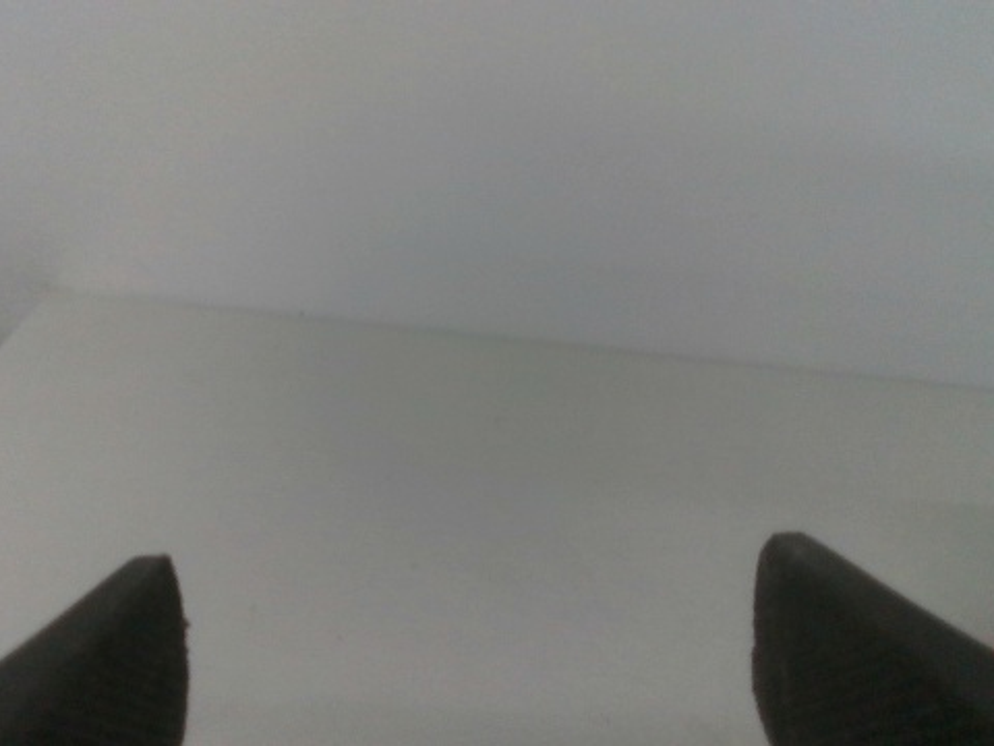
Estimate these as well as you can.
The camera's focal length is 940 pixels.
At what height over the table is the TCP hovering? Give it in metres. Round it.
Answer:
0.18 metres
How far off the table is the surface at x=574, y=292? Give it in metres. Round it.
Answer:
0.04 metres
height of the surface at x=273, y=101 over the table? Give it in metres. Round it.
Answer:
0.14 metres
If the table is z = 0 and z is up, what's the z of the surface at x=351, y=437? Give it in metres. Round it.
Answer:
0.00 metres
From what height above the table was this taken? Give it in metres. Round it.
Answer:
0.26 metres
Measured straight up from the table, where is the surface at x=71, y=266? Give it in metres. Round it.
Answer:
0.02 metres
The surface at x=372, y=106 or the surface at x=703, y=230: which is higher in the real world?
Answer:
The surface at x=372, y=106
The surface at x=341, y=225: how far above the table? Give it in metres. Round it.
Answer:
0.07 metres
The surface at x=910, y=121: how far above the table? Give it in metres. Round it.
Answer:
0.18 metres
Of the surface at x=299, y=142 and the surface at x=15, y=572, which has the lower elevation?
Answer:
The surface at x=15, y=572
